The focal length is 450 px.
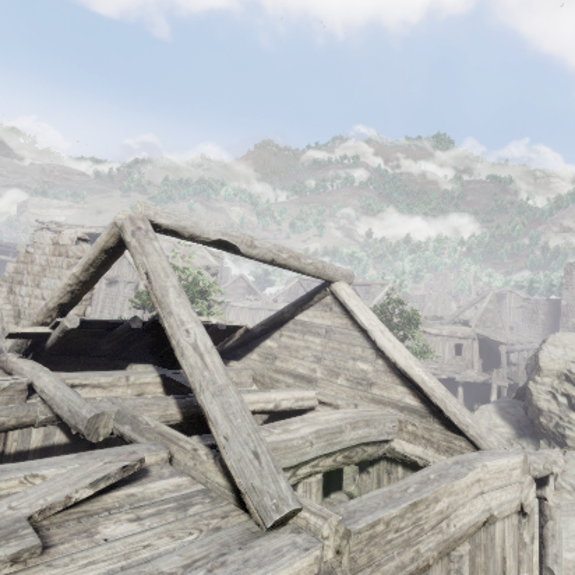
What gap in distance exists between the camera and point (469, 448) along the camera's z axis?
24.1 ft

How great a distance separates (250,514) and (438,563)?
249 centimetres

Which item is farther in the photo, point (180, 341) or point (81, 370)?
point (81, 370)

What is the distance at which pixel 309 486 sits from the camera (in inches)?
282

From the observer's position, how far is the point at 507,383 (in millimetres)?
27887

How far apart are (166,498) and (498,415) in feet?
56.3

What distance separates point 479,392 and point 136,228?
100 feet

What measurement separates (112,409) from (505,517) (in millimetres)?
6111

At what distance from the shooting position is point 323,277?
10.0m

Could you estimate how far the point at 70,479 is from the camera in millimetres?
4492

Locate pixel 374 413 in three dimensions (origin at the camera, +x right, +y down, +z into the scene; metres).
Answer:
(1.65, 2.34, 8.25)

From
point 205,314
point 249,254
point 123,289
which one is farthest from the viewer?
point 123,289

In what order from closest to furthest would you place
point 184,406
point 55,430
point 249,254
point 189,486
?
point 189,486, point 184,406, point 249,254, point 55,430

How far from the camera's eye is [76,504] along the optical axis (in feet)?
14.5

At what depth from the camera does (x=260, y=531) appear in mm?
4151

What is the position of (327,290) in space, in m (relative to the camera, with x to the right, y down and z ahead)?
(0.98, 0.08, 10.43)

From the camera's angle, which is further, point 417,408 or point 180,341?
point 417,408

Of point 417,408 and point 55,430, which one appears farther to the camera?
point 55,430

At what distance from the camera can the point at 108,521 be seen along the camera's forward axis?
4182 millimetres

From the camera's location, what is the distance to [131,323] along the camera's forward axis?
32.3ft

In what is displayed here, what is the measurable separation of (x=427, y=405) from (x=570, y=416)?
9.77m

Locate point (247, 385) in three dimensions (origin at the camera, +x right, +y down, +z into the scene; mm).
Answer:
(-905, 2423, 11378)

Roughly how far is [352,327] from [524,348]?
2970 centimetres
